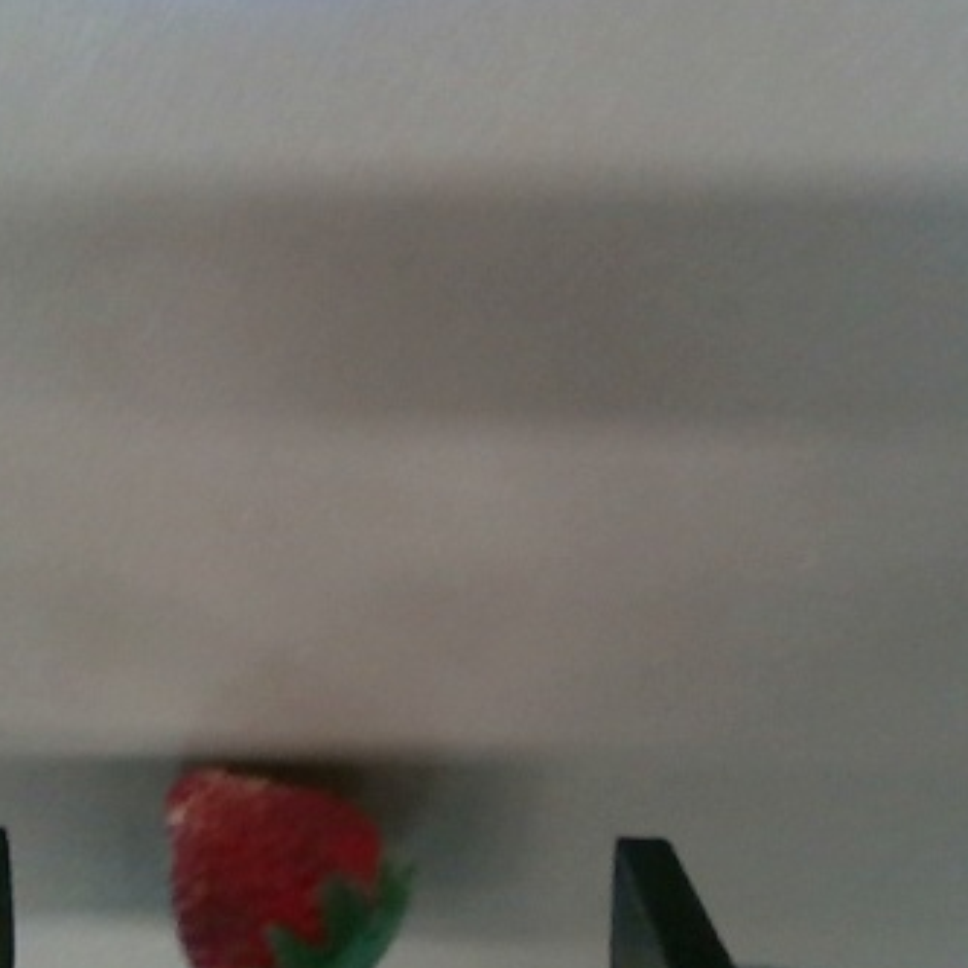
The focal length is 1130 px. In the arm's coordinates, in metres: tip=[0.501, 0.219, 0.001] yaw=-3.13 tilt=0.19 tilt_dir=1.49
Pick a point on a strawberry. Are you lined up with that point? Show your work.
Strawberry: at (287, 890)
Where the gripper would land: (320, 867)
Error right in the picture: about -0.003 m
Error up in the picture: about 0.008 m (as if seen from straight overhead; perspective puts the point's pixel below the landing spot)
Picture right, in the arm's axes = (cos(yaw), sin(yaw)) = (cos(-3.13), sin(-3.13)) = (-1.000, -0.012)
Picture up, in the arm's axes = (-sin(yaw), cos(yaw)) = (0.012, -1.000)
Move = error right * picture right + error up * picture up = -0.003 * (-1.000, -0.012) + 0.008 * (0.012, -1.000) = (0.003, -0.008) m
New position = tip + move = (0.501, 0.219) + (0.003, -0.008) = (0.504, 0.211) m
Length of the move = sqrt(0.003^2 + (-0.008)^2) = 0.009 m
Lined up (within 0.02 m)? 0.009 < 0.02, so yes
